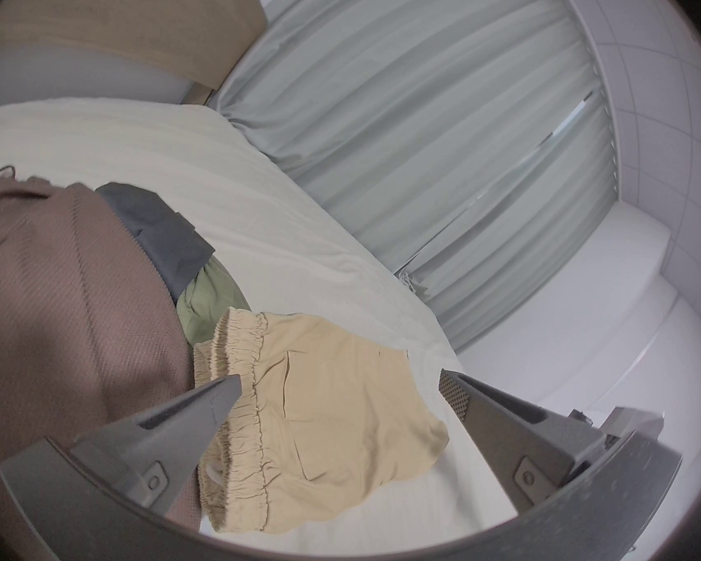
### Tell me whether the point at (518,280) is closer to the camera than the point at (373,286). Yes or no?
No

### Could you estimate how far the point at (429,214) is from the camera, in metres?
1.205

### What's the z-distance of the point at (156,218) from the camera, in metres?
0.158

